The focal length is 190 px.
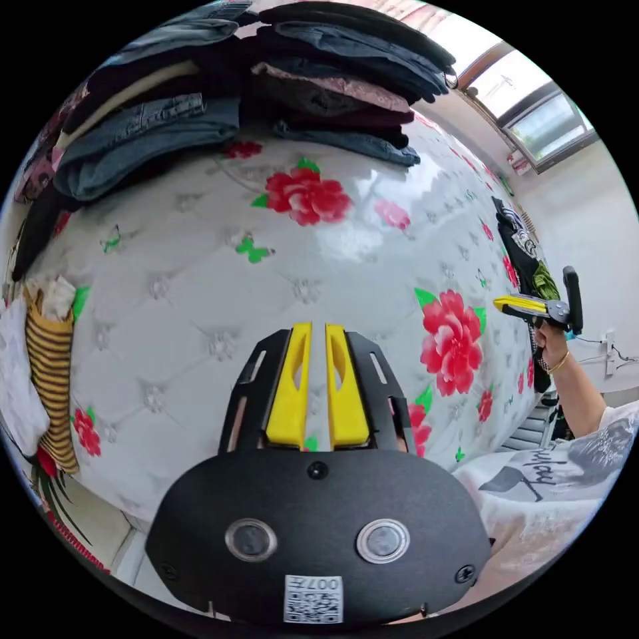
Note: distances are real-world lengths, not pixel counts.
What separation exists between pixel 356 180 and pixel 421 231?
16.5 centimetres

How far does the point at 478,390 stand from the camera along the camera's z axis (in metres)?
0.305

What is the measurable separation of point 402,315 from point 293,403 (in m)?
0.243

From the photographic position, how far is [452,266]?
33.3 centimetres

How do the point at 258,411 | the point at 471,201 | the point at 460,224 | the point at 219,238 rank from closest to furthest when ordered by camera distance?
1. the point at 258,411
2. the point at 219,238
3. the point at 460,224
4. the point at 471,201

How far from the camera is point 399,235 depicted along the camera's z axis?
300mm

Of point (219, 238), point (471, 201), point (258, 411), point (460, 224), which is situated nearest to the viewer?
point (258, 411)

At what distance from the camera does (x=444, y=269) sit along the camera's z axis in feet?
1.052

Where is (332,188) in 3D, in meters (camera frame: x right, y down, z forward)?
(0.019, -0.240, 0.279)

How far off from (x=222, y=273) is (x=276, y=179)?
0.624ft

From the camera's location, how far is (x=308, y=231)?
0.822 ft

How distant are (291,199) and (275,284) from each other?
14.8 centimetres

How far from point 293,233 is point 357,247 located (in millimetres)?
98

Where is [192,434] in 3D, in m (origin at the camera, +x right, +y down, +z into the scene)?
(-0.154, 0.129, 0.168)

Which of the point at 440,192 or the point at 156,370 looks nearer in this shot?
the point at 156,370

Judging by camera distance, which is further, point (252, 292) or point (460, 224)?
point (460, 224)

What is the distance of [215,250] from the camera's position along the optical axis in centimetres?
21.0

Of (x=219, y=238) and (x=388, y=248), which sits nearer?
(x=219, y=238)

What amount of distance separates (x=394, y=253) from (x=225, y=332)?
279mm

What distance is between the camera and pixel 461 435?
0.275m

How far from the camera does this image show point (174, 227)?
0.643 ft

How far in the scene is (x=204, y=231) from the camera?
0.685ft

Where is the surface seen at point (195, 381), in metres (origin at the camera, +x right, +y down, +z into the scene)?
(-0.145, 0.064, 0.181)
